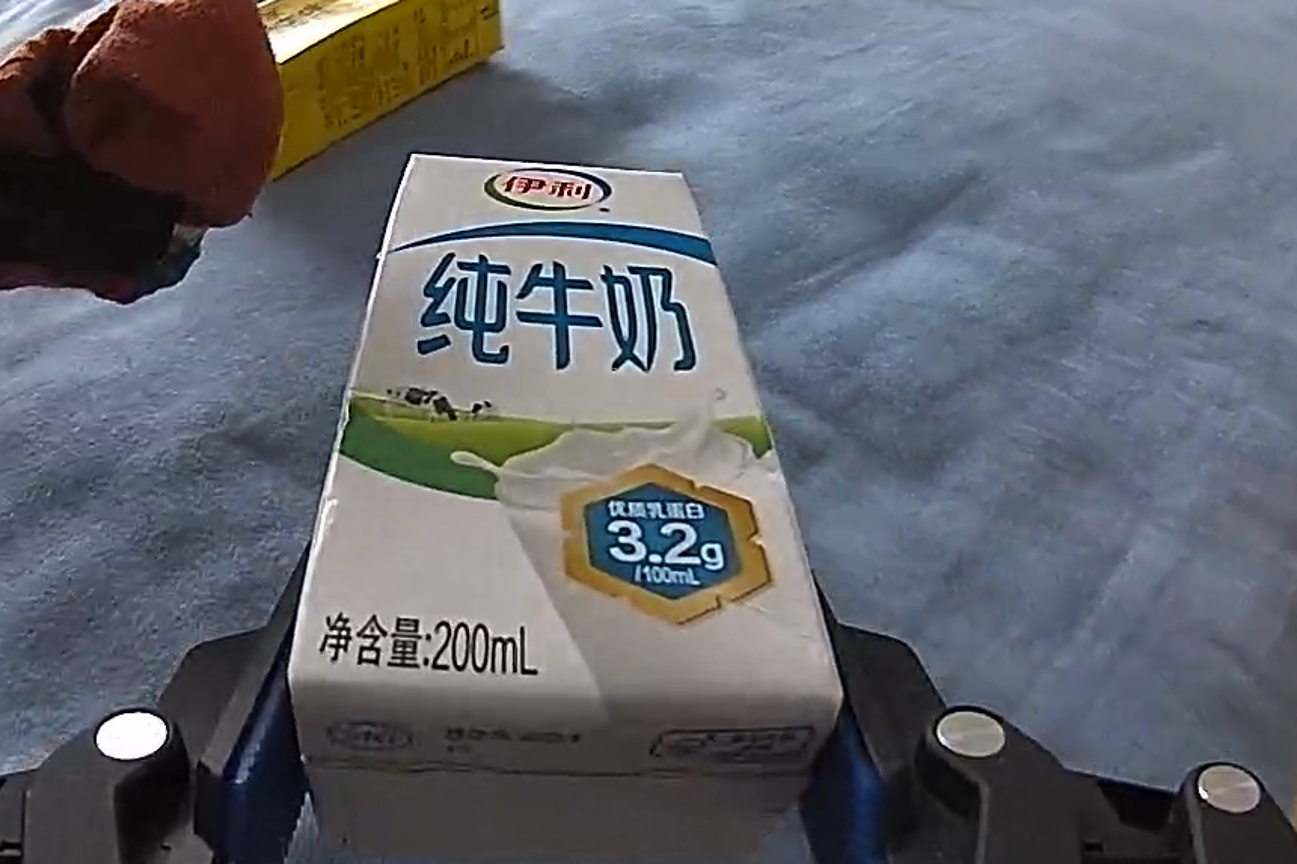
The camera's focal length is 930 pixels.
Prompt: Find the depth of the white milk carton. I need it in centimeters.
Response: About 8 cm.

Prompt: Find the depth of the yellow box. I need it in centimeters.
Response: About 29 cm.

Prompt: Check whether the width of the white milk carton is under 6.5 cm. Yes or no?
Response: Yes.

